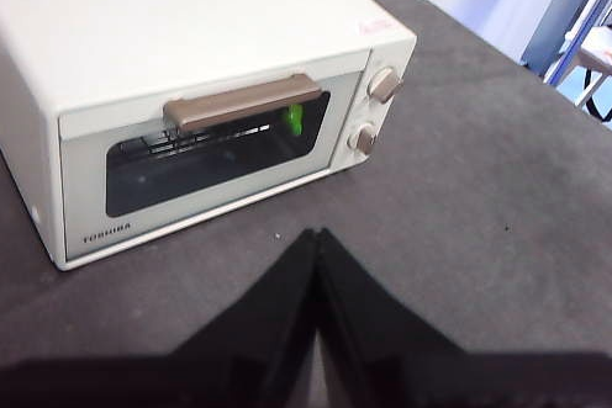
Which way is the green cap @ 297,118, left or right of the gripper jaws? Reply in plain English.
=> Left!
How far are the gripper fingertips from the oven @ 196,74? (in cm) No need to be exact. Reply in plain English.
=> 33 cm in a straight line.
Would a 20 cm advance of the TCP along its approach vector fall short of the green cap @ 297,118? True or false?
=> true
